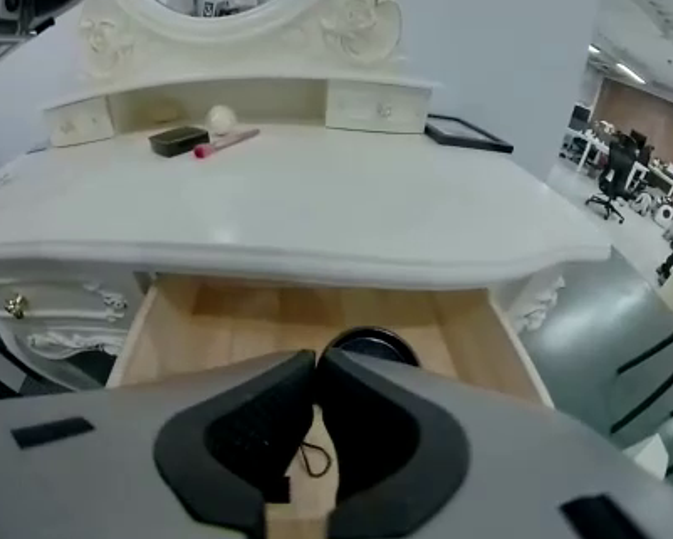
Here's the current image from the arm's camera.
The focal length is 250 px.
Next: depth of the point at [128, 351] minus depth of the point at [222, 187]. -6.3 centimeters
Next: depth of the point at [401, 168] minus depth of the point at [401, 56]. -10.0 centimeters
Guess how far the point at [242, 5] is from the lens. 29.1 centimeters
